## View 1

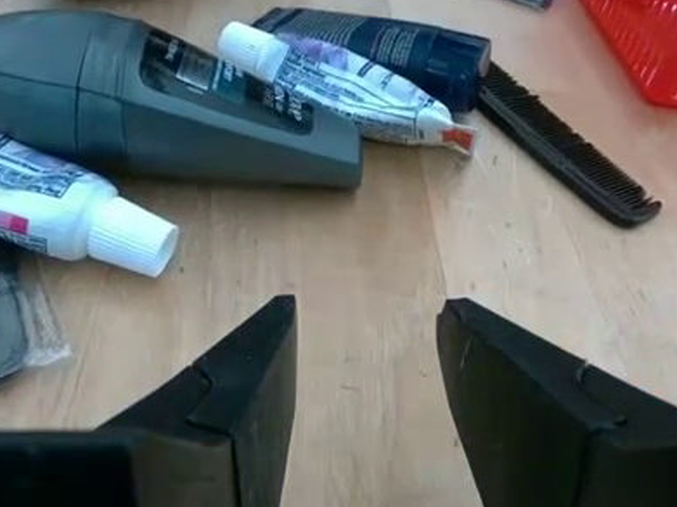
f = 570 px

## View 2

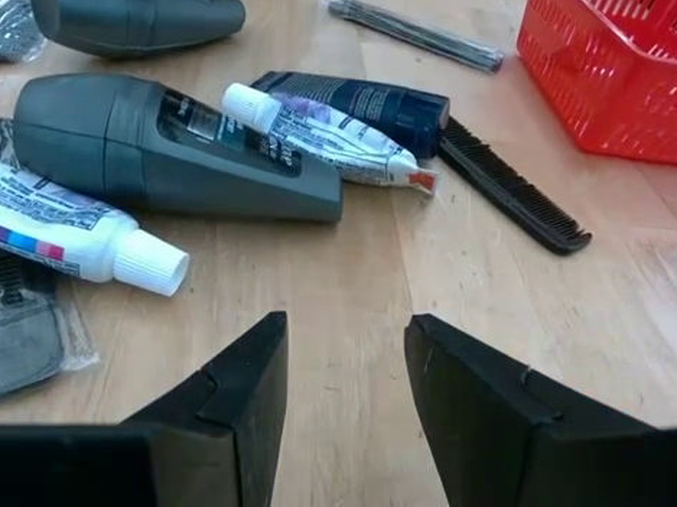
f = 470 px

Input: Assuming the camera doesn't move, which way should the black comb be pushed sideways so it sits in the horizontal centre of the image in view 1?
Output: left
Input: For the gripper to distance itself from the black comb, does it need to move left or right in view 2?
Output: left
